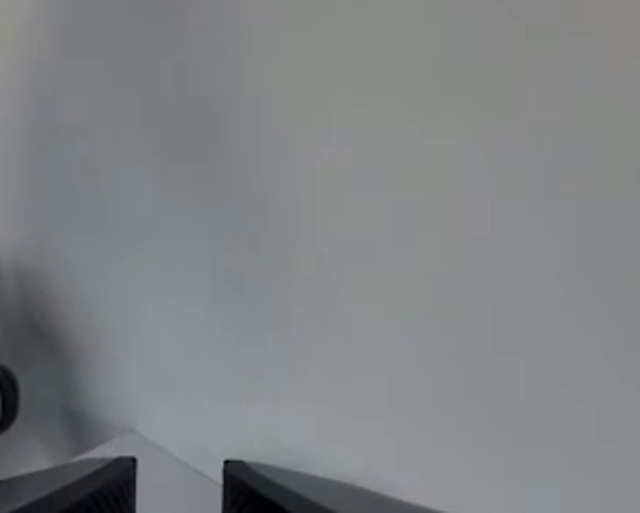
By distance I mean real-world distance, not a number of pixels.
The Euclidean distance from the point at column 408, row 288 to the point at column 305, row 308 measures 9 cm.
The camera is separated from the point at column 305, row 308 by 29 cm.
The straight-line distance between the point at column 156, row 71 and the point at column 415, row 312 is 35 cm.
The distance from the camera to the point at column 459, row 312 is 24 cm.
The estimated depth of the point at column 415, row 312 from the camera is 25 cm.
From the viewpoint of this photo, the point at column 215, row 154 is 30 cm away.
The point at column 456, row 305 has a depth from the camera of 24 cm.
